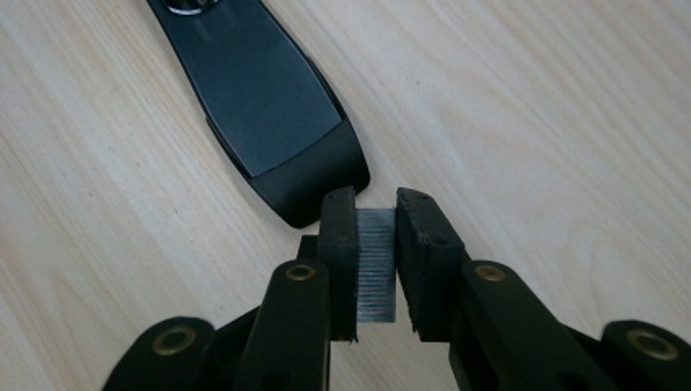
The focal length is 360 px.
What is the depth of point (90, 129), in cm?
15.8
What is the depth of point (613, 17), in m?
0.162
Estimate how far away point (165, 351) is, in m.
0.055
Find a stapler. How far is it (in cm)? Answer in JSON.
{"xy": [261, 105], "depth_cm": 14.3}
